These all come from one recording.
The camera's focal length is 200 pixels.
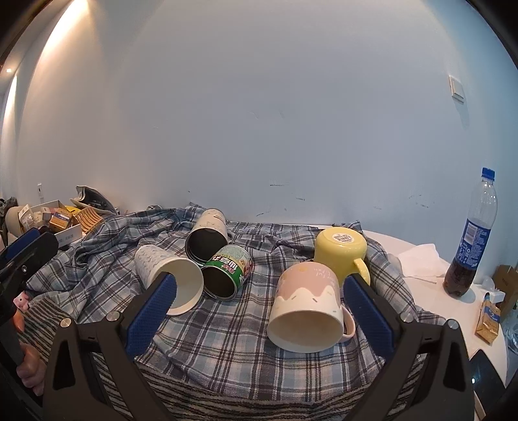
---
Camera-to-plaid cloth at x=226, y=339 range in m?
0.215
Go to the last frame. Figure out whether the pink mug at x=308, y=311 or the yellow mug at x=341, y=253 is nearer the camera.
pink mug
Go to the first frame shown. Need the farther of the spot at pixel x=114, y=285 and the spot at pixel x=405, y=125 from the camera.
spot at pixel x=405, y=125
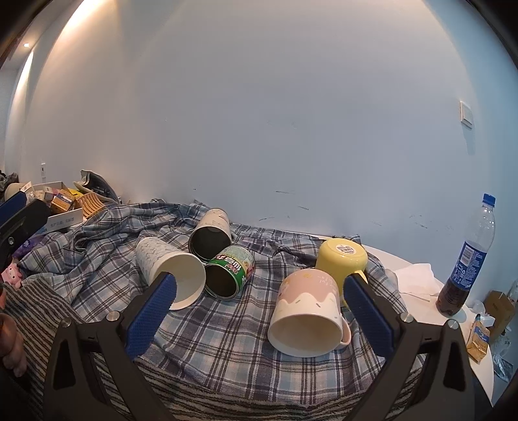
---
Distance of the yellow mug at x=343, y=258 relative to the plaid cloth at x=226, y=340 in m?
0.196
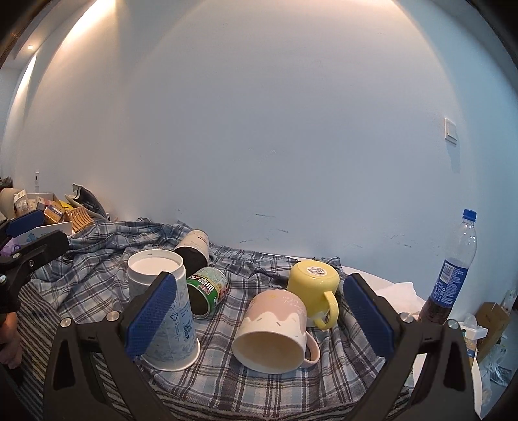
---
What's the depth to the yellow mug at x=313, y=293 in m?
0.273
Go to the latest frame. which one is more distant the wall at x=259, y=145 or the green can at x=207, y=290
wall
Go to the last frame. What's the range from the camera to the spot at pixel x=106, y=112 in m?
0.523
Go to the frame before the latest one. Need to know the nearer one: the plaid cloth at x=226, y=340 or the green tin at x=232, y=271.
plaid cloth
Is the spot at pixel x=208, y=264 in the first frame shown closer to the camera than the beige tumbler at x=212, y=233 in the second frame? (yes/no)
Yes.
